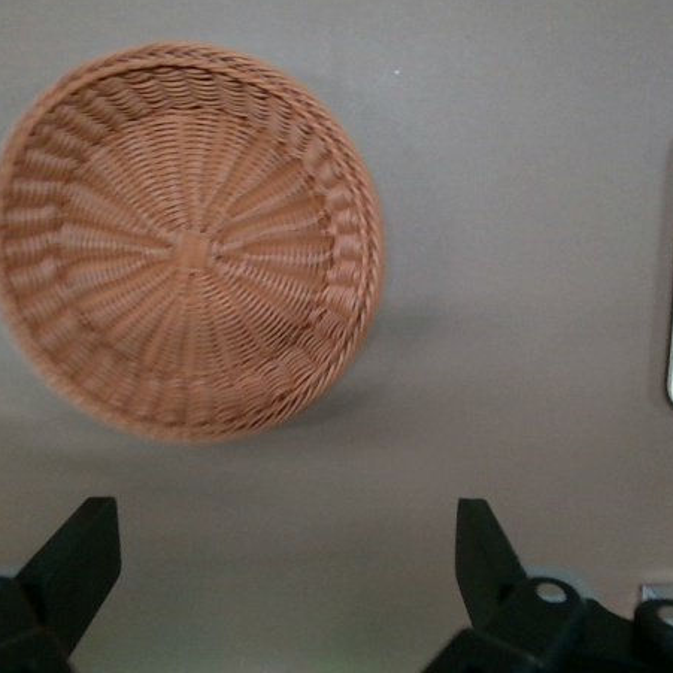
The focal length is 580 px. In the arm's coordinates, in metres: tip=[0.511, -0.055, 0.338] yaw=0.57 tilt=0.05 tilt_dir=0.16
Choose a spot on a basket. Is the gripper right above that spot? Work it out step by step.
Basket: at (182, 242)
Where the gripper would land: (302, 315)
Error right in the picture: about -0.094 m
Error up in the picture: about 0.060 m
Picture right, in the arm's axes = (cos(yaw), sin(yaw)) = (cos(0.57), sin(0.57)) = (0.842, 0.540)
Picture up, in the arm's axes = (-sin(yaw), cos(yaw)) = (-0.540, 0.842)
Move = error right * picture right + error up * picture up = -0.094 * (0.842, 0.540) + 0.060 * (-0.540, 0.842) = (-0.112, 0.000) m
New position = tip + move = (0.511, -0.055) + (-0.112, 0.000) = (0.399, -0.055) m
Distance to move = sqrt((-0.112)^2 + 0.000^2) = 0.112 m
Lined up (within 0.02 m)? 0.112 >= 0.02, so no
